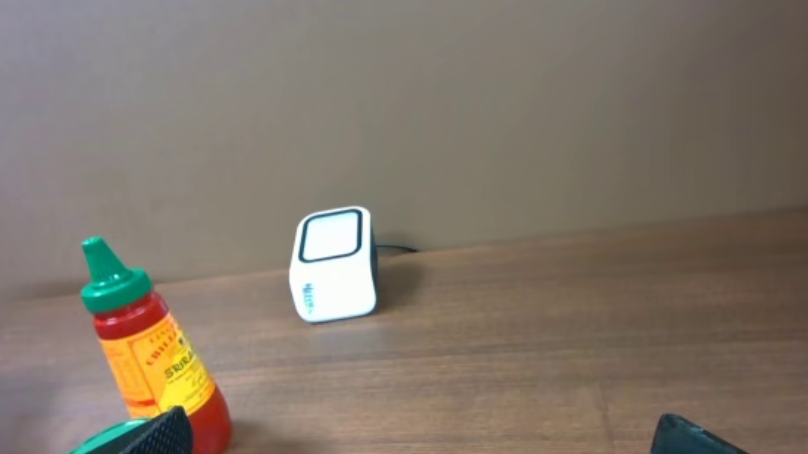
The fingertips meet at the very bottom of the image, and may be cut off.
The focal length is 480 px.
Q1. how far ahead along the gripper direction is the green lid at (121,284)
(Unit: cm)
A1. 19.7

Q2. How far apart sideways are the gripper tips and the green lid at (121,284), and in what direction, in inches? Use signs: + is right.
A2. -7.6

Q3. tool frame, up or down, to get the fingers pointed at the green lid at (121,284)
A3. down

